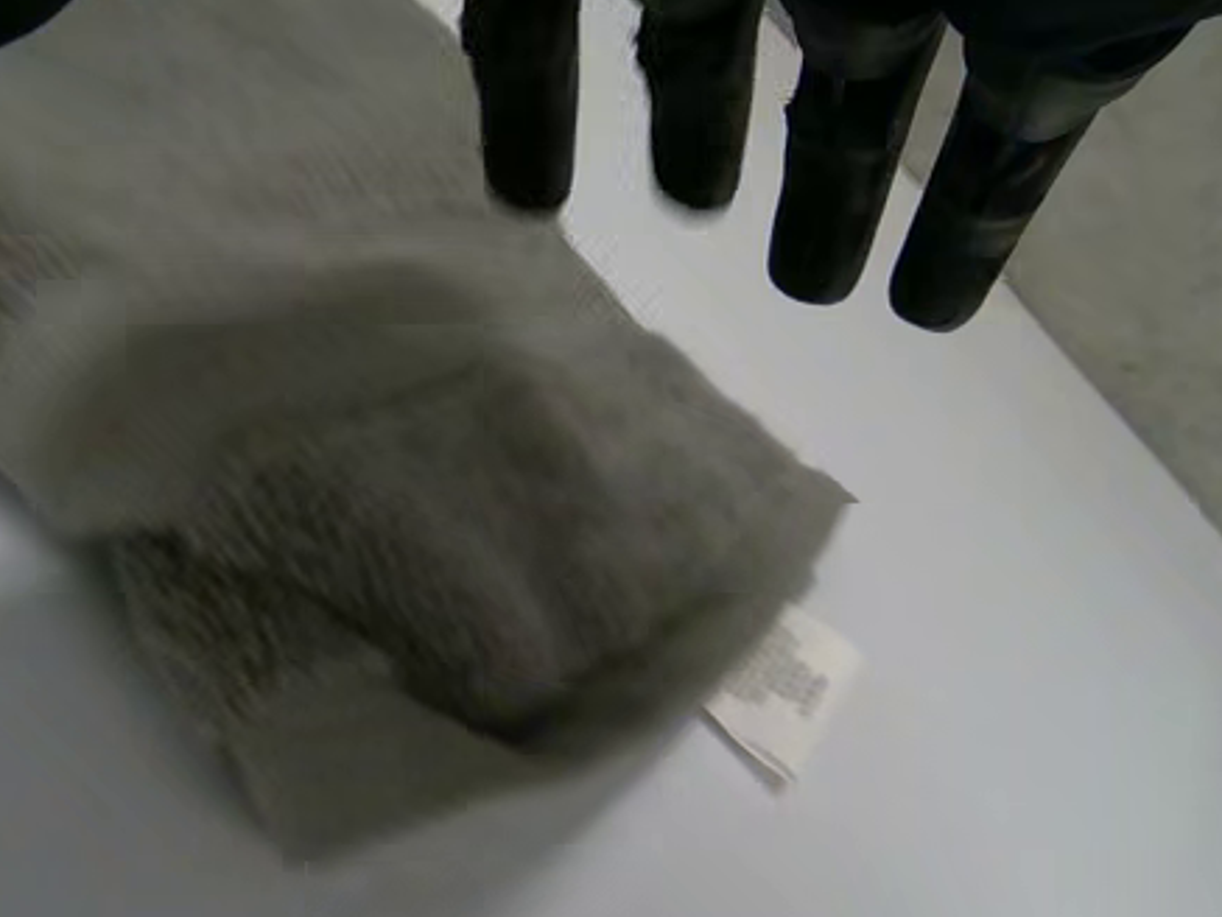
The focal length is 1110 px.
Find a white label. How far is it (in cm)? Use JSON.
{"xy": [789, 694], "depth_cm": 31.7}
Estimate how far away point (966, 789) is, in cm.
33.8
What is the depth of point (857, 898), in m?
0.29
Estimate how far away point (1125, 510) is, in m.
0.52
